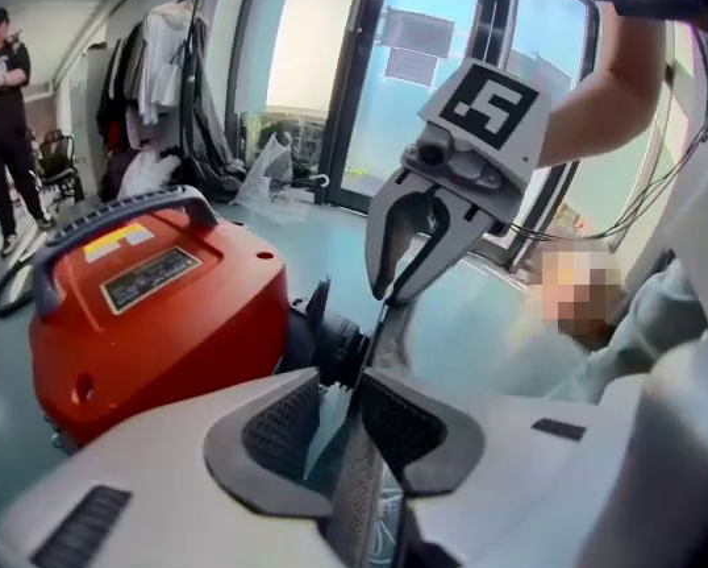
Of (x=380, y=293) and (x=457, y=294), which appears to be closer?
(x=380, y=293)

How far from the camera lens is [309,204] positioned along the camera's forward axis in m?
1.323

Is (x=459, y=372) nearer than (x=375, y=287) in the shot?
No

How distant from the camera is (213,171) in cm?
95.8

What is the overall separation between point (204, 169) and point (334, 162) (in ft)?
2.798

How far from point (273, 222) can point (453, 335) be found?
1.051 metres

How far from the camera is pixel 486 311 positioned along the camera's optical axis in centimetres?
90.4

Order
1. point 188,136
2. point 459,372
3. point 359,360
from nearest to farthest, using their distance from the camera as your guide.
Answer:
point 359,360 < point 459,372 < point 188,136

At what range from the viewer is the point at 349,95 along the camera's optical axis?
3.096 ft

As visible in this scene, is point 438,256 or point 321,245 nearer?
point 438,256

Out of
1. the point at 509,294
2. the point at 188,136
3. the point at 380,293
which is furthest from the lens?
the point at 509,294

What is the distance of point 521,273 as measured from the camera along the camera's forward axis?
4.398 ft

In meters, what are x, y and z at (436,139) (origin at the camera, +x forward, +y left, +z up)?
(0.119, -0.061, 0.103)

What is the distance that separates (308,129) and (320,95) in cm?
27.6

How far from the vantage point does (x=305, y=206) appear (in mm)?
1296

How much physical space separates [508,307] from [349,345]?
48.74 inches

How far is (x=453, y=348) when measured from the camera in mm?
679

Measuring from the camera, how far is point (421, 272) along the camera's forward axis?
5.74 inches

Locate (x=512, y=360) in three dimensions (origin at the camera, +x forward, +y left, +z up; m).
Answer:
(0.698, -0.672, -0.325)

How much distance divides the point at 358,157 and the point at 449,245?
134.9cm

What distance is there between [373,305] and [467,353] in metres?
0.406

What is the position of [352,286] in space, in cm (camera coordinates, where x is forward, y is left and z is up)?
(80.7, 0.8, -1.1)

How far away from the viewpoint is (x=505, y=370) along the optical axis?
649 millimetres
